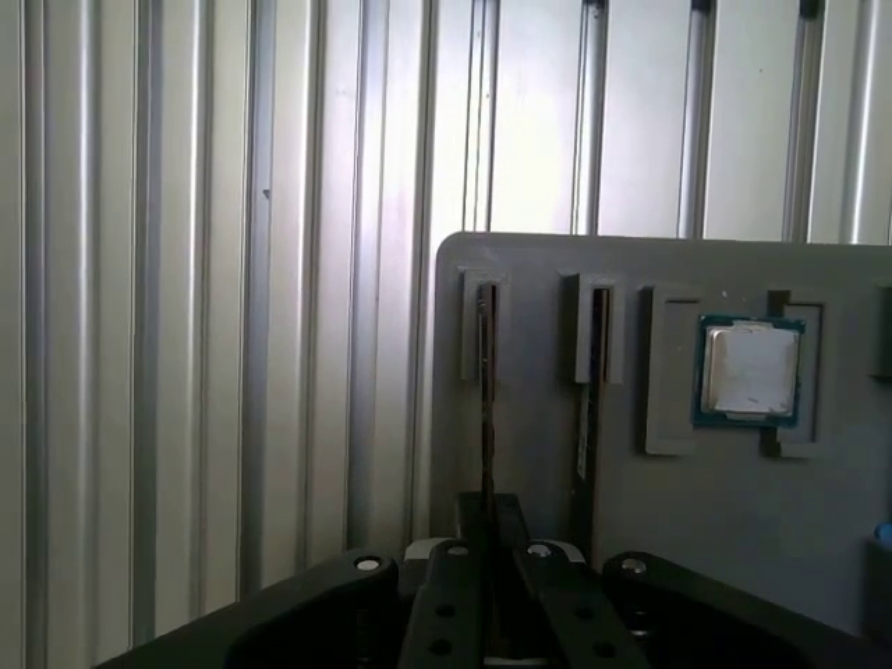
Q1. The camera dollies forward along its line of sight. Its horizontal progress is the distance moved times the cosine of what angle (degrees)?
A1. 88°

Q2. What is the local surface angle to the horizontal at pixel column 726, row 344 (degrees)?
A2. 3°

